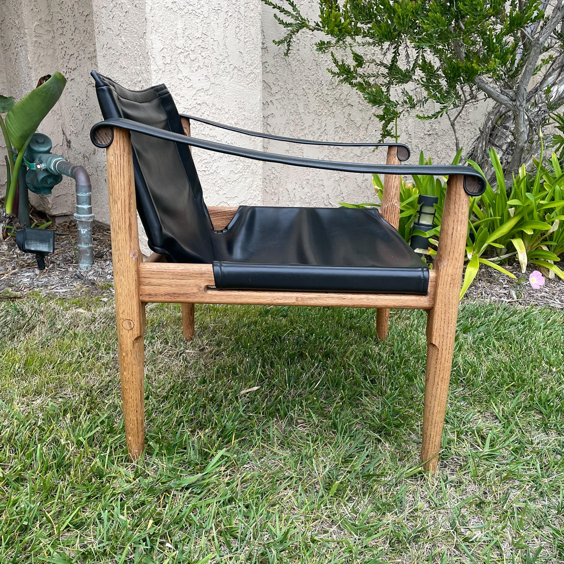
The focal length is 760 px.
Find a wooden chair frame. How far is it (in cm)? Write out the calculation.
Position in the image: (203, 291)
Endpoints: (115, 274), (456, 311)
Span in the image = √((456 - 115)² + (311 - 274)²) = 343 px
Actual span ≈ 54.9 cm
Depth = focal length × actual span / span in the image = 760 × 54.9 / 343 = 121.6 cm
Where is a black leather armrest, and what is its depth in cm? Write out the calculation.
Position in the image: (107, 137)
Endpoints: (93, 128), (485, 182)
Span in the image = √((485 - 93)² + (182 - 128)²) = 396 px
Actual span ≈ 60.1 cm
Depth = focal length × actual span / span in the image = 760 × 60.1 / 396 = 115.3 cm
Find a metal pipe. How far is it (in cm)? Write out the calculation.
Position in the image: (80, 207)
Endpoints: (70, 163), (90, 264)
Span in the image = √((90 - 70)² + (264 - 163)²) = 103 px
Actual span ≈ 28.7 cm
Depth = focal length × actual span / span in the image = 760 × 28.7 / 103 = 211.8 cm
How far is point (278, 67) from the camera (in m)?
2.459
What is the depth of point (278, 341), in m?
1.744
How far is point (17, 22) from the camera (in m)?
2.335
